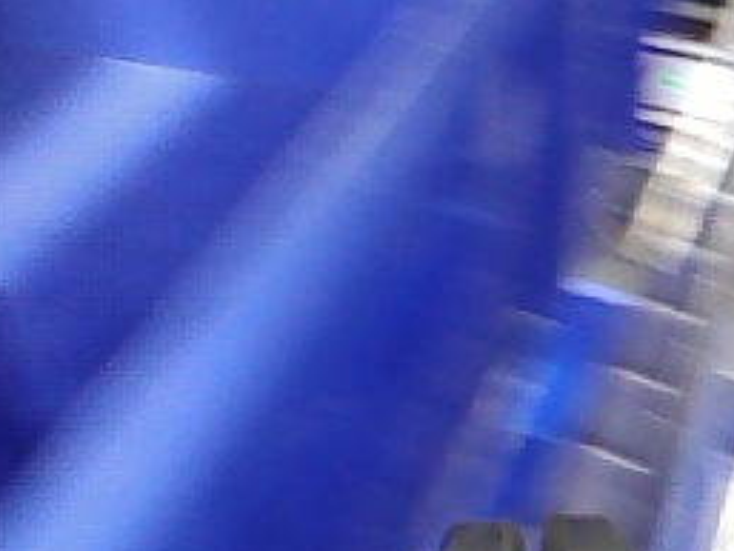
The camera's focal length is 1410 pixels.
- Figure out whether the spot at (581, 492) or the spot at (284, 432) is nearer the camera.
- The spot at (284, 432)
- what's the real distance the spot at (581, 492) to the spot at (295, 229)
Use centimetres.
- 19.9 cm
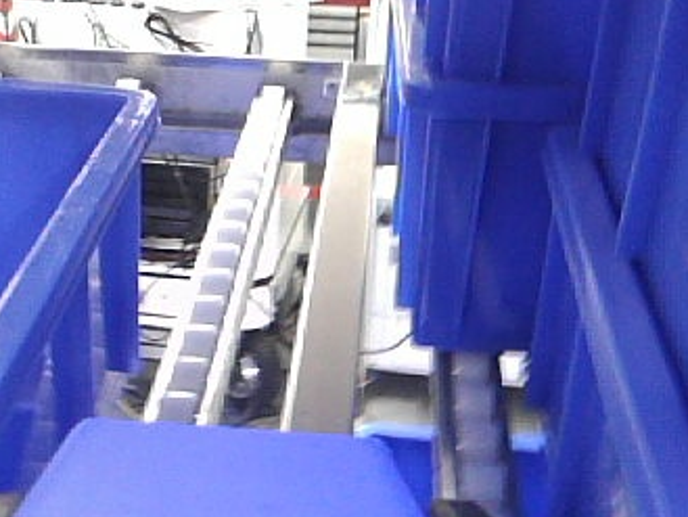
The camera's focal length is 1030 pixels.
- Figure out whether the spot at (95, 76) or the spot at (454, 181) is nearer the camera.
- The spot at (454, 181)
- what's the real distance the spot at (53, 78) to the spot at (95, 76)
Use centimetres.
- 4.3 cm
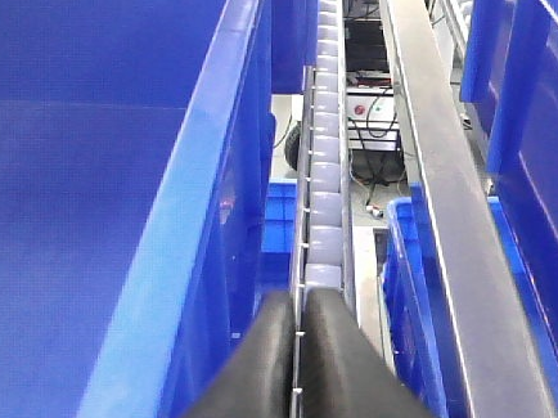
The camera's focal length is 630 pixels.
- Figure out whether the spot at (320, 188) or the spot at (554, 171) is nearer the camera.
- The spot at (554, 171)
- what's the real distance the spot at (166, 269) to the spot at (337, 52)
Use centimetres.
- 52.8 cm
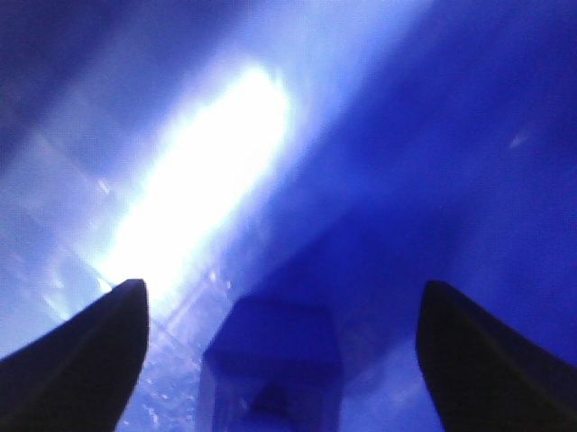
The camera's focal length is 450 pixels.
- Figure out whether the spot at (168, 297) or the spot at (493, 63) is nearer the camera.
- The spot at (493, 63)
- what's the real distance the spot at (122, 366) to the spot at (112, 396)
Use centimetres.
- 0.6 cm
